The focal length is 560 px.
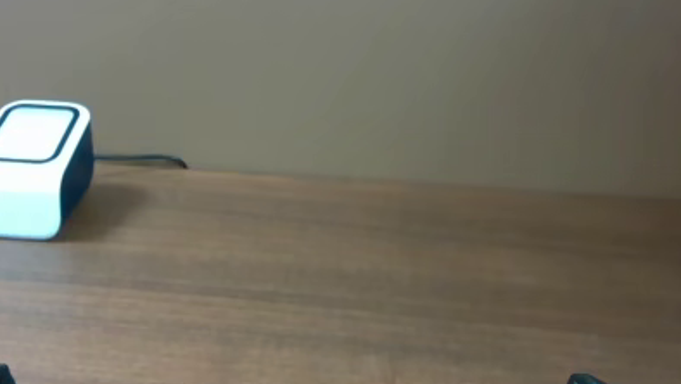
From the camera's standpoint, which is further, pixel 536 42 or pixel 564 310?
pixel 536 42

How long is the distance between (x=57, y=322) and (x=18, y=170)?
5.93 inches

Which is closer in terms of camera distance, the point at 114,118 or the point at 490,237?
the point at 490,237

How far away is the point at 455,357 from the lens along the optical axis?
38.9 cm

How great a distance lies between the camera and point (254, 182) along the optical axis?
61.9 centimetres

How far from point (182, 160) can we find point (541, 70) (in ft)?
1.333

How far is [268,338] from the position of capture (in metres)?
0.383

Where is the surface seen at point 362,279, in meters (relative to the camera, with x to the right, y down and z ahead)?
(0.017, 0.072, 0.464)

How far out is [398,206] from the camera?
0.597 metres

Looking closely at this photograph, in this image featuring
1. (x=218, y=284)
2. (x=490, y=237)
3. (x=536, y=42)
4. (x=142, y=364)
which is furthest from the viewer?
(x=536, y=42)

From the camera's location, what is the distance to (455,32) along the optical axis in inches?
23.31

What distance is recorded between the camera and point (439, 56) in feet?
1.974

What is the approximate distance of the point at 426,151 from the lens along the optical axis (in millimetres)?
648

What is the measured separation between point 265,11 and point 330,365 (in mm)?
368

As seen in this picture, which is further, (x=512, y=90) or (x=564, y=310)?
(x=512, y=90)

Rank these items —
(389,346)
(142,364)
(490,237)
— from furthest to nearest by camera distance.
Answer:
(490,237) → (389,346) → (142,364)

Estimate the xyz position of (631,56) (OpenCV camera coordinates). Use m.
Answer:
(0.303, -0.142, 0.615)

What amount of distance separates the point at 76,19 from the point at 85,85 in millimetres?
70

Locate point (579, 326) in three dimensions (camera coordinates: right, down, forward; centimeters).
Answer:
(17.8, 10.0, 43.7)

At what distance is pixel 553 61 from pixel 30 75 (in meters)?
0.562

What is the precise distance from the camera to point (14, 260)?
0.434 metres

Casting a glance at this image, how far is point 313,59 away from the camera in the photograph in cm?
59.5

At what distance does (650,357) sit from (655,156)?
1.082ft
